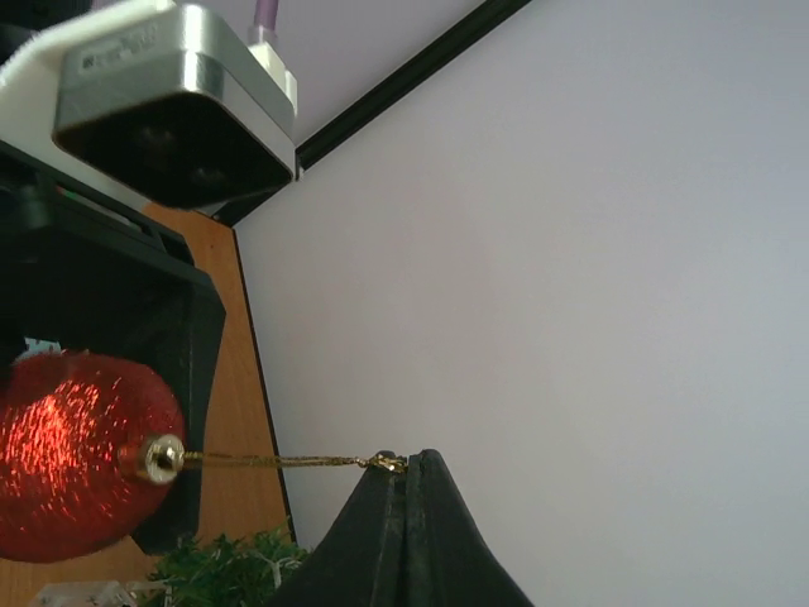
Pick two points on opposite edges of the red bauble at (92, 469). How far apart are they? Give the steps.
Real span: about 4.3 cm
Edges: (92, 354), (92, 551)
Span in the image = 551 - 354 = 197 px
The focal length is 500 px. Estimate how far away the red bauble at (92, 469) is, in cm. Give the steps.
Distance from the camera = focal length * real span / span in the image = 500 * 4.3 / 197 = 10.9 cm
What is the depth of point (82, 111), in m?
0.108
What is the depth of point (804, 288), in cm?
47.9
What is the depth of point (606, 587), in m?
0.503
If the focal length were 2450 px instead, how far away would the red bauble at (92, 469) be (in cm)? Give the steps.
Distance from the camera = focal length * real span / span in the image = 2450 * 4.3 / 197 = 53.5 cm
